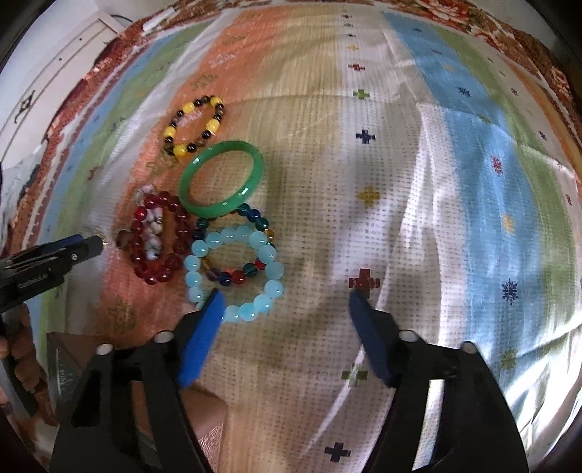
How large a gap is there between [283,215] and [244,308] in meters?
0.067

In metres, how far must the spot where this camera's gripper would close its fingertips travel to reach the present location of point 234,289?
0.041

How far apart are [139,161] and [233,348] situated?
212 mm

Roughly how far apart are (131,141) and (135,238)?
0.481ft

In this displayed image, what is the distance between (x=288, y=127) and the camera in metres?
0.175

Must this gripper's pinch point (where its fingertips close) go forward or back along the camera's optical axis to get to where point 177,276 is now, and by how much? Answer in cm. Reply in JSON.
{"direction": "forward", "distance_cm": 2.3}

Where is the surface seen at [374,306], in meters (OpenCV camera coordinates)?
(0.052, 0.042, 0.126)

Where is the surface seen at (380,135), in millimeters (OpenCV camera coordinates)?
(74, -85, 160)

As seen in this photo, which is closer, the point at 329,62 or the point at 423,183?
the point at 423,183

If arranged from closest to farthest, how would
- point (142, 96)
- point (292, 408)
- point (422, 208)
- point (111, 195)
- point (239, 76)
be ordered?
point (292, 408), point (422, 208), point (111, 195), point (239, 76), point (142, 96)

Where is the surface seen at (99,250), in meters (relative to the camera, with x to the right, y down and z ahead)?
(-0.178, 0.011, 0.152)

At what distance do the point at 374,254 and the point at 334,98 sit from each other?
149 millimetres

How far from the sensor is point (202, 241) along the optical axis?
147 millimetres

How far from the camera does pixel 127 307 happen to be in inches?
5.92

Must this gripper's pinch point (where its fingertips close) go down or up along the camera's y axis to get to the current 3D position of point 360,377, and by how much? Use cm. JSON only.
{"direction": "down", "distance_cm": 4.8}

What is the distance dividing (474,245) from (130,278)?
0.924ft

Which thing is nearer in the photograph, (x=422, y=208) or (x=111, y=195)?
(x=422, y=208)

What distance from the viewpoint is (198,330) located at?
0.267 ft

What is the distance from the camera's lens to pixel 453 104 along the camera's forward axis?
16.1 cm

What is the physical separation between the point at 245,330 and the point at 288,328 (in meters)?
0.028

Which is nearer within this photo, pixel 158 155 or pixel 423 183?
pixel 423 183

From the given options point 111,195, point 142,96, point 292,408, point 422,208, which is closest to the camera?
point 292,408

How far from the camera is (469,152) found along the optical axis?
144 millimetres

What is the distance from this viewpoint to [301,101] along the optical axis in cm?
18.2

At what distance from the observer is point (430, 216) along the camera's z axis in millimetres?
137

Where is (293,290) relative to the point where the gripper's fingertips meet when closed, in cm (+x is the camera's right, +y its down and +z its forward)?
(0.1, -0.4, 0.9)

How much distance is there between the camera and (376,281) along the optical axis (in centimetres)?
13.1
